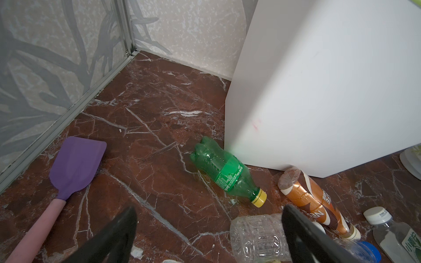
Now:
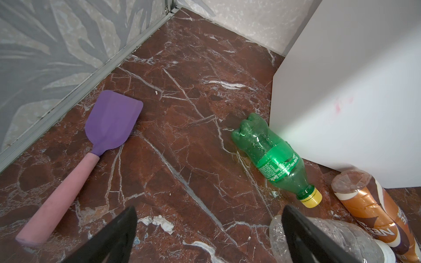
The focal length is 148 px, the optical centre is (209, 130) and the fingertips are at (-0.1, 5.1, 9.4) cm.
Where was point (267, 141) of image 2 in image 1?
[217, 158]
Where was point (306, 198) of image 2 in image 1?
[254, 199]
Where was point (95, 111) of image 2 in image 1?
[59, 159]
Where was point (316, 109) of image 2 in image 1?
[244, 129]
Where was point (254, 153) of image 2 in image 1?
[209, 170]
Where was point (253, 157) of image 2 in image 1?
[209, 173]
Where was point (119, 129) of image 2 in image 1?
[84, 171]
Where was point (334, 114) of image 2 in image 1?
[256, 131]
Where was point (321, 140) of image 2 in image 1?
[258, 150]
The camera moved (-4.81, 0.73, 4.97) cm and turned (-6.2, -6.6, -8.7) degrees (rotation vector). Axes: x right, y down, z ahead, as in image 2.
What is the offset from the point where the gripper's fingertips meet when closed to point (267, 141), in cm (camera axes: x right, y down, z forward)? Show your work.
Match in image 1: (217, 158)
Lens distortion: small
Without the rotation = (217, 158) rotated by (6.2, 6.6, 8.7) degrees = (231, 144)
Shift in x = 231 − 267 = -36 px
Pixels from centre = 231 − 209 = 22 px
Depth = (focal length × move right − pixels from centre × move ahead) / shift = (148 × (-4.81) − 22 × 4.97) / (-36) = (-711.88 − 109.34) / (-36) = -821.22 / (-36) = 22.8 cm
Right of the camera = (x − centre x) × depth / focal length = (267 − 209) × 22.8 / 148 = 8.9 cm
Down from the camera = (y − centre y) × depth / focal length = (141 − 130) × 22.8 / 148 = 1.7 cm
Offset = (right, down, depth) − fingertips = (8.9, 1.7, 22.8) − (-0.1, 5.1, 9.4) = (9.0, -3.4, 13.4) cm
Is that point where the fingertips would close? no
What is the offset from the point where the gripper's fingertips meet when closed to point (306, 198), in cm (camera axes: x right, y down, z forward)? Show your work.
Match in image 1: (254, 199)
Lens distortion: small
Without the rotation = (254, 199) rotated by (6.2, 6.6, 8.7) degrees = (261, 190)
Shift in x = 261 − 306 = -45 px
Pixels from centre = 261 − 209 = 52 px
Depth = (focal length × move right − pixels from centre × move ahead) / shift = (148 × (-4.81) − 52 × 4.97) / (-45) = (-711.88 − 258.44) / (-45) = -970.32 / (-45) = 21.6 cm
Right of the camera ≈ 14.2 cm
Down from the camera ≈ 9.2 cm
Offset = (right, down, depth) − fingertips = (14.2, 9.2, 21.6) − (-0.1, 5.1, 9.4) = (14.3, 4.1, 12.2) cm
Is that point where the fingertips would close? no
